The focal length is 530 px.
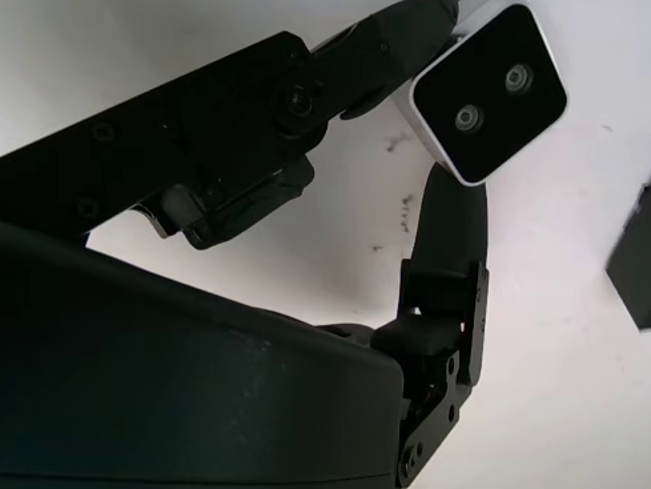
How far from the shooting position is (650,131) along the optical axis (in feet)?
0.634

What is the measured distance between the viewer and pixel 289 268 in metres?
0.244

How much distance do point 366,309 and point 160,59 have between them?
0.527 ft

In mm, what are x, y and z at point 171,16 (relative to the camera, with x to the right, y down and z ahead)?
(-45, -66, 153)

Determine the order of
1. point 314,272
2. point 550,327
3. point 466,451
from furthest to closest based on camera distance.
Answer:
1. point 466,451
2. point 550,327
3. point 314,272

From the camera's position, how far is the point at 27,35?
157 mm

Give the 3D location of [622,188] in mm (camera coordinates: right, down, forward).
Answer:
(129, -24, 216)

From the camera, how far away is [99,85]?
0.558 ft

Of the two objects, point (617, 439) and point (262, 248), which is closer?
point (262, 248)

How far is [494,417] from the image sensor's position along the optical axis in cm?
39.6

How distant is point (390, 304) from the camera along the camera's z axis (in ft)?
0.893

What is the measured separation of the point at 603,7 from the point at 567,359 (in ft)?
0.799

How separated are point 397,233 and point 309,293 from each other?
0.187 feet

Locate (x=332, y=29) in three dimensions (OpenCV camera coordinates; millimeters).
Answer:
(2, -66, 158)

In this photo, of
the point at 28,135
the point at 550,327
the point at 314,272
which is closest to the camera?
the point at 28,135

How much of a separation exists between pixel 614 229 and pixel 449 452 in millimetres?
284

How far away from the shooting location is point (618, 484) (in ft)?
1.903

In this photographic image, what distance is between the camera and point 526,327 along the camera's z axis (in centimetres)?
29.8

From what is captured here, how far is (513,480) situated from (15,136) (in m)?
0.538

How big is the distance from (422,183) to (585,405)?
0.949 ft

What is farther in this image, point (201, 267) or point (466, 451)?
point (466, 451)

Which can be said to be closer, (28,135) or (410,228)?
(28,135)

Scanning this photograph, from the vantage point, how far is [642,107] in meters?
0.184
